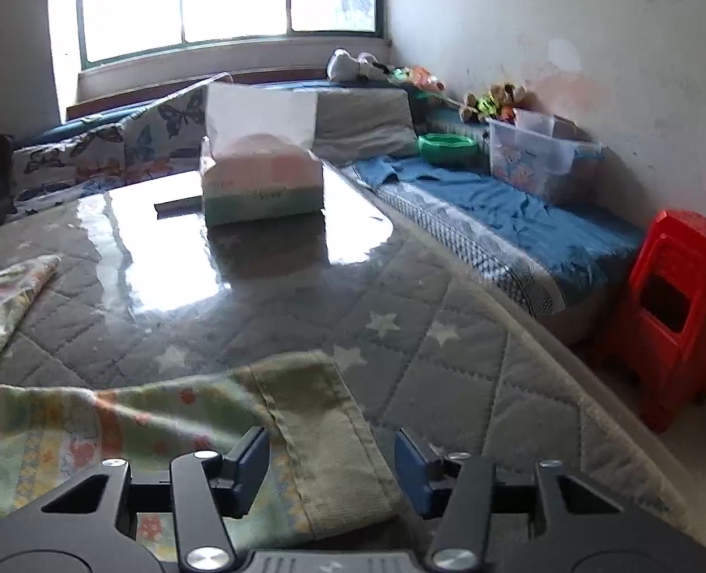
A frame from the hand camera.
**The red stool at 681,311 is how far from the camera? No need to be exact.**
Estimated at 35 in.

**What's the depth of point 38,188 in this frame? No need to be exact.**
Its depth is about 57 in.

